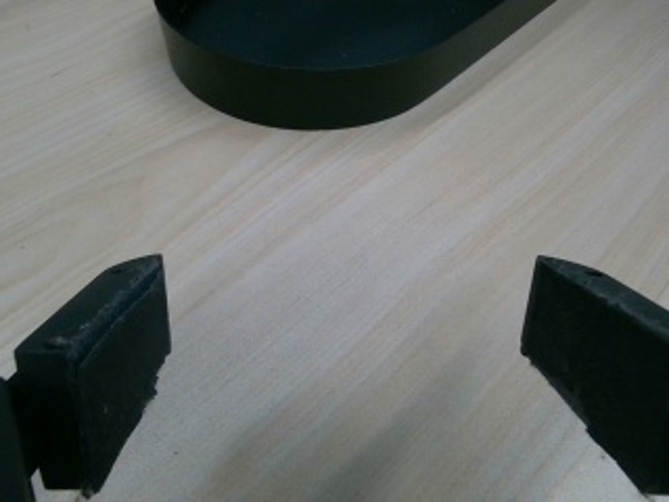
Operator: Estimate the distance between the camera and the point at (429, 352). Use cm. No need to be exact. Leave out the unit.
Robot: 15
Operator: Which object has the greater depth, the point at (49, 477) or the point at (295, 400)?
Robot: point at (295, 400)
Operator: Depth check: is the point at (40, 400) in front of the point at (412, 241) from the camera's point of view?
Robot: Yep
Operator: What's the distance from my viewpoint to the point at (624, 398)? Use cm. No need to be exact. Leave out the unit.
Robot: 8
